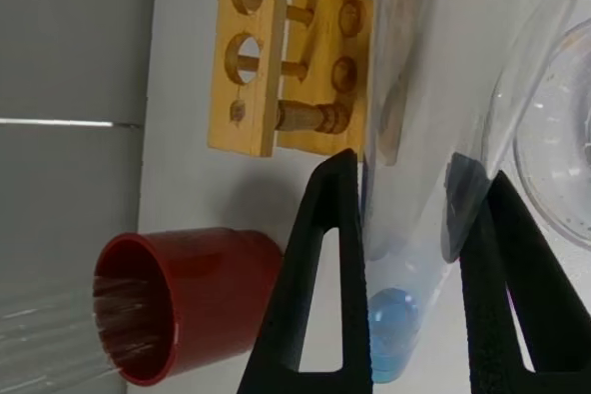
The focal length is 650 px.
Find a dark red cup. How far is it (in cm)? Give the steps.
Location: (209, 267)
Endpoints: (185, 230), (193, 367)
Size in the image = √((193 − 185)² + (367 − 230)²) = 137 px
Actual size ≈ 7.3 cm
Depth = focal length × actual size / size in the image = 650 × 7.3 / 137 = 34.6 cm
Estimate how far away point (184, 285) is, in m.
0.327
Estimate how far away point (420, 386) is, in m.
0.338
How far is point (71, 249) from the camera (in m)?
0.469
